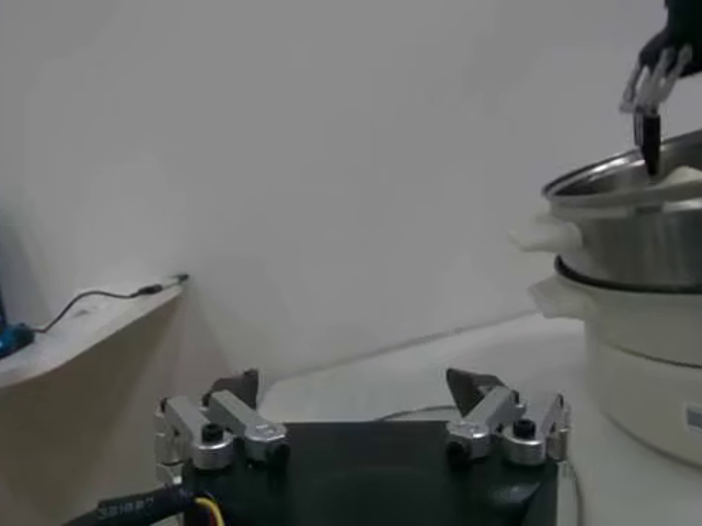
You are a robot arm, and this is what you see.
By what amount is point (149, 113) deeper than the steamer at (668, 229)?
By about 0.437 meters.
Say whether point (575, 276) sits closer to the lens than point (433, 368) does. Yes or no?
yes
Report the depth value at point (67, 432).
It's about 0.872 meters away.
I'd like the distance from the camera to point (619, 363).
Estimated at 0.379 meters.
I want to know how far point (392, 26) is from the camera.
The depth is 0.691 meters.
